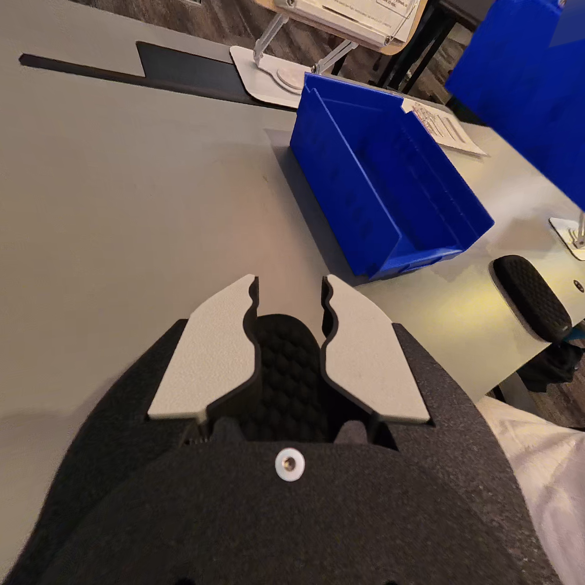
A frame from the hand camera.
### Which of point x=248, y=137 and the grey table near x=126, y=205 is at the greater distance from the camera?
Point x=248, y=137.

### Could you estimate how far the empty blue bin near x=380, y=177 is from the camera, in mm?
About 494 millimetres.

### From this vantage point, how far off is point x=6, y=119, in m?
About 0.264 metres.

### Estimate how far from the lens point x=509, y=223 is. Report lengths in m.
About 0.632 metres.

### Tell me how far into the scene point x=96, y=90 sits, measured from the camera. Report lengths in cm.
About 32.4 centimetres.

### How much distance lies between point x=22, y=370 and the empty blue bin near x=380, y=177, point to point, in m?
About 0.570 metres.

